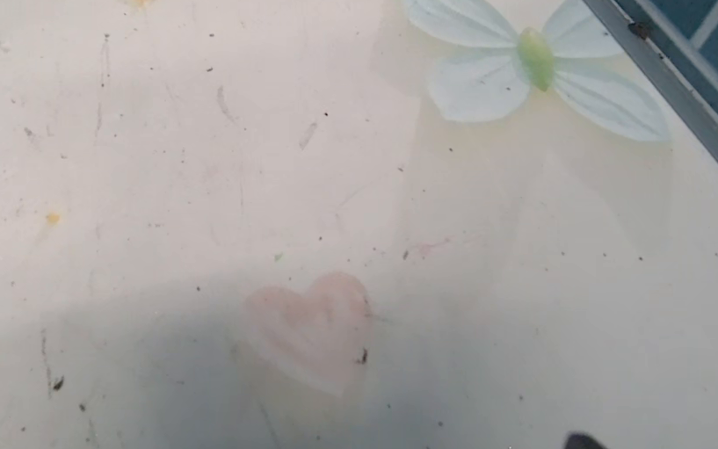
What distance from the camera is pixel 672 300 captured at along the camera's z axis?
0.203 m

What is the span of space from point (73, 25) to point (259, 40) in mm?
76

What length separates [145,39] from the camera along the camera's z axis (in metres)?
0.218

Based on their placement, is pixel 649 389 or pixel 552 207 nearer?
pixel 649 389

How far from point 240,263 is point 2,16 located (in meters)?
0.143

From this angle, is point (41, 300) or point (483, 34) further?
point (483, 34)

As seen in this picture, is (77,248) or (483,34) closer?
(77,248)

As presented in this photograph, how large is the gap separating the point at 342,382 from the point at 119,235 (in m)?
0.078

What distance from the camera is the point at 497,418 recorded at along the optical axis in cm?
17.5

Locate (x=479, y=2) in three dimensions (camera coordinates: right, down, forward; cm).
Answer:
(5.0, -9.0, 25.9)

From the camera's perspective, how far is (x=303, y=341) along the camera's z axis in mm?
174

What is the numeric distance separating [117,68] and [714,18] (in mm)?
271

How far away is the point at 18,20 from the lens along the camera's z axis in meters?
0.212

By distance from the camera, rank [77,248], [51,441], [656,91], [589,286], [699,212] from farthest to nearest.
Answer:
[656,91] → [699,212] → [589,286] → [77,248] → [51,441]

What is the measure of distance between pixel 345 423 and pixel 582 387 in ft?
0.217

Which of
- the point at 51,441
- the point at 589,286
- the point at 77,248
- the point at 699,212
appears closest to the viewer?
the point at 51,441

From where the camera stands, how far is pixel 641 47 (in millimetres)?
329

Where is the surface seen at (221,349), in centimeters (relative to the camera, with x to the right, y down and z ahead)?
(-3.9, 3.2, 16.9)

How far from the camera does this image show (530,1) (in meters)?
0.263

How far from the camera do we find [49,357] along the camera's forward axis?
15.8 centimetres

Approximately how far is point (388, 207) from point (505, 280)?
4.0 centimetres

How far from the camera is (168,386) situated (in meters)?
0.161

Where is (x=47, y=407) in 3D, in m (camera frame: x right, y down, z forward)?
(-0.082, 0.045, 0.152)
